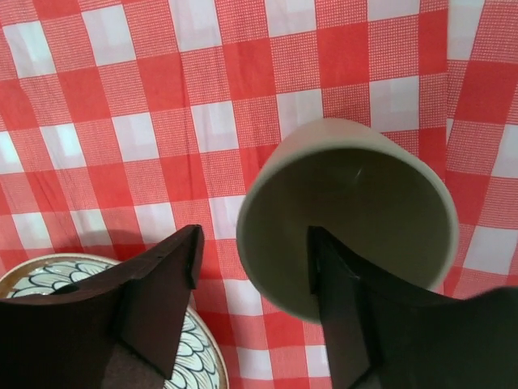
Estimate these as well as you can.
State the lateral offset of the beige cup @ [335, 176] with respect to the gripper tips. Reply in plain English.

About 4.9 cm to the right.

how far is the plate @ [200, 369] away from the gripper tips
Reply in plain English.

Estimated at 17.9 cm.

How far must the jaws travel forward to reach the level of the beige cup @ [335, 176]? Reply in plain English.

5.7 cm from the fingertips.

